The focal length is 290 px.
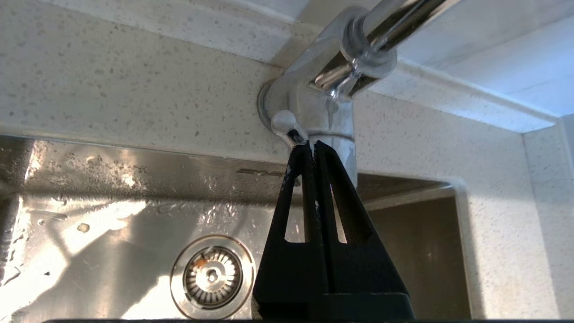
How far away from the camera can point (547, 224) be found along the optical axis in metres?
0.406

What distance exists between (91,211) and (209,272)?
0.171 m

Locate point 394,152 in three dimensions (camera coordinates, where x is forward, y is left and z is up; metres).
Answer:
(0.303, -0.112, 0.014)

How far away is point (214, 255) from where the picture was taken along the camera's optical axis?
0.419m

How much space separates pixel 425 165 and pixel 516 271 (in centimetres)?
19.0

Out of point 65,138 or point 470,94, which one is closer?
point 65,138

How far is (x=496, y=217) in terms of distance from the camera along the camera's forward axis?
0.367 m

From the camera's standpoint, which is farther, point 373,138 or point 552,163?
point 552,163

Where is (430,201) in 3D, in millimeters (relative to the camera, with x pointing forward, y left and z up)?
(370, -184, -45)

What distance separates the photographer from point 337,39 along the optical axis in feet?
0.532

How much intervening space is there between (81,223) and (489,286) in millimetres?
489

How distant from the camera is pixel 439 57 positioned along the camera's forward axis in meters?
0.270

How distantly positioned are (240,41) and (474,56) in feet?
0.712

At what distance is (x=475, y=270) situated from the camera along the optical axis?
1.084 ft

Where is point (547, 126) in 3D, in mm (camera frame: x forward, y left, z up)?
(421, -381, 58)

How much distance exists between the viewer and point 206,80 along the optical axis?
22.6 centimetres

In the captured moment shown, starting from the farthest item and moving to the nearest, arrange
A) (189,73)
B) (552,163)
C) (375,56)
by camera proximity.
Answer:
(552,163), (189,73), (375,56)

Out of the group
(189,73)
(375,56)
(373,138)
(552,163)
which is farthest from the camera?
(552,163)

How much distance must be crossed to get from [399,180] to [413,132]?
0.059 metres

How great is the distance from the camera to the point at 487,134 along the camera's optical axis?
1.305 ft

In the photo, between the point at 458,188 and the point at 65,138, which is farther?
the point at 458,188

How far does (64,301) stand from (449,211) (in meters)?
0.465

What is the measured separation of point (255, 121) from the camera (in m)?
0.238
